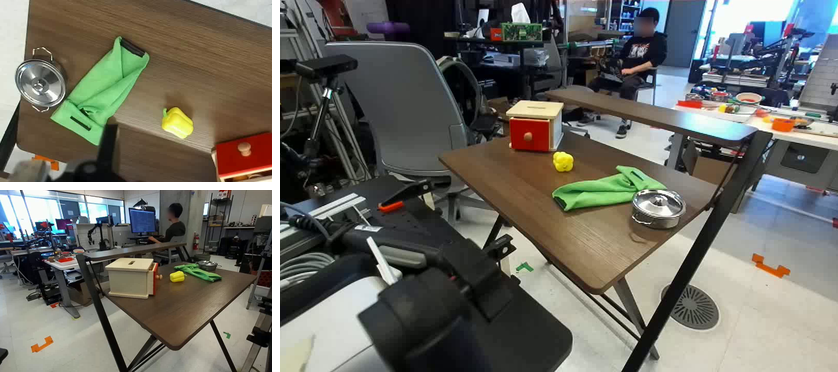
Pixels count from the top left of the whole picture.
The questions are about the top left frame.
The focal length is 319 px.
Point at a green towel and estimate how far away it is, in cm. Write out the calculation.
Position in the image: (100, 86)
Edges: (83, 77), (123, 101)
Size in the image = √((123 - 83)² + (101 - 77)²) = 47 px
Real size ≈ 9.2 cm
Distance = focal length · real size / size in the image = 319 · 9.2 / 47 = 62.4 cm
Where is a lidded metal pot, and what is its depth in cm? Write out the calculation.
Position in the image: (41, 84)
Edges: (23, 61), (62, 99)
Size in the image = √((62 - 23)² + (99 - 61)²) = 54 px
Real size ≈ 10.0 cm
Distance = focal length · real size / size in the image = 319 · 10.0 / 54 = 59.1 cm
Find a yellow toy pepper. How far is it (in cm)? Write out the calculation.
Position in the image: (177, 123)
Edges: (163, 115), (193, 129)
Size in the image = √((193 - 163)² + (129 - 115)²) = 33 px
Real size ≈ 6.7 cm
Distance = focal length · real size / size in the image = 319 · 6.7 / 33 = 64.8 cm
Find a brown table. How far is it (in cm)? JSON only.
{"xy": [205, 47], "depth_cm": 56.6}
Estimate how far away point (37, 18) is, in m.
0.577
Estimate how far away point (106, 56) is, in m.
0.584
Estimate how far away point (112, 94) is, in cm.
62.0
